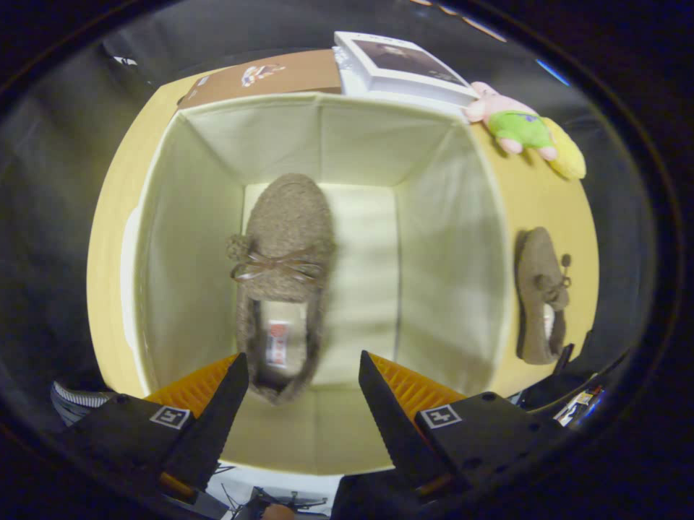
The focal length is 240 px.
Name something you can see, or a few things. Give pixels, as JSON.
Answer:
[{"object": "plush toy", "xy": [523, 130]}, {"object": "brown cardboard sheet", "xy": [277, 78]}, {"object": "white book", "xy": [403, 68]}]

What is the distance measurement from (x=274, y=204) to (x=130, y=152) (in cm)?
40.3

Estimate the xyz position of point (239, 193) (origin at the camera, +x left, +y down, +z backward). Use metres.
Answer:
(0.118, -0.087, -0.238)

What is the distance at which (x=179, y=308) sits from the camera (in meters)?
0.129

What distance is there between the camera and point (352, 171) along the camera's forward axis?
0.759 ft

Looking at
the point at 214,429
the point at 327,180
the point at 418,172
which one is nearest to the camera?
the point at 214,429

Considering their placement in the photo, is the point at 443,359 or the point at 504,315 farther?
the point at 443,359

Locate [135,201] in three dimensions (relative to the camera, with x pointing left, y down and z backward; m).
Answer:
(0.327, -0.115, -0.252)

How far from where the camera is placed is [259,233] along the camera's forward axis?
0.642 feet

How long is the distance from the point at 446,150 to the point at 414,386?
7.12 inches

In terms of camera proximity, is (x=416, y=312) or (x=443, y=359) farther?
(x=416, y=312)

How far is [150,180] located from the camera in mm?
93

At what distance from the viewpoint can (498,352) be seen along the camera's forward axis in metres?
0.105

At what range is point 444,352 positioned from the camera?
0.165 m

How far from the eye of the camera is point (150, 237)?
0.330 feet

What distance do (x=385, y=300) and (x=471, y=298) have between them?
0.132 metres

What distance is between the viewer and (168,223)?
118 millimetres

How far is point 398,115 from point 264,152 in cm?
11.9
